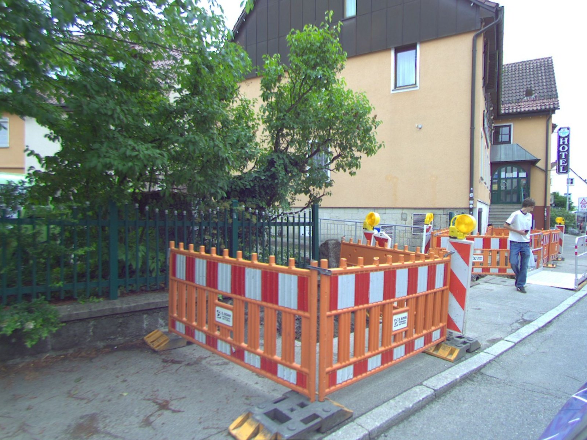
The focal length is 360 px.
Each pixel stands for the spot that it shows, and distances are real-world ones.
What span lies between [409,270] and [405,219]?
2491mm

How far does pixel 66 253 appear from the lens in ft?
12.9

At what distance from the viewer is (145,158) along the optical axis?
365 centimetres

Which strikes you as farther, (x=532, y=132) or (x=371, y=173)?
(x=532, y=132)

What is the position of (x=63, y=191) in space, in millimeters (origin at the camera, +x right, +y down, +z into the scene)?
(-3260, -386, 5142)

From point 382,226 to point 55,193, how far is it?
31.4ft

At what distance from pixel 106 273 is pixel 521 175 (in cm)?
2170

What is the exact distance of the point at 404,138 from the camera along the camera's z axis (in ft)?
38.7

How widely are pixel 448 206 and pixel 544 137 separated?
14.6 m

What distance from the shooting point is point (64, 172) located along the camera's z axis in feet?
13.8

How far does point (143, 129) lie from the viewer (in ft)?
14.0

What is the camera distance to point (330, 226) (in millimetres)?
13261

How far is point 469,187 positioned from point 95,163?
10308 millimetres

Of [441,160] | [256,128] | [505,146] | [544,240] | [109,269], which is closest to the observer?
[109,269]

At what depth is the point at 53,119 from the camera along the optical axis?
341cm

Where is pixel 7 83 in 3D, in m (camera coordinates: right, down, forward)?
(-2.50, -1.15, 3.17)

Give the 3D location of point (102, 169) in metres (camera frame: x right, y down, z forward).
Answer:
(-1.83, -0.46, 3.47)

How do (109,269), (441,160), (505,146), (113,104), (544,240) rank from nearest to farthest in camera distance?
(113,104) → (109,269) → (544,240) → (441,160) → (505,146)

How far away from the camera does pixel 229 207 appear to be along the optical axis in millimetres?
4850

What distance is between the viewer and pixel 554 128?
68.6 feet

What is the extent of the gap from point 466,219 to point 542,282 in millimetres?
2958

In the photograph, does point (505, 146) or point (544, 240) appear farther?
point (505, 146)

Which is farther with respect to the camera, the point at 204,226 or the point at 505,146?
the point at 505,146
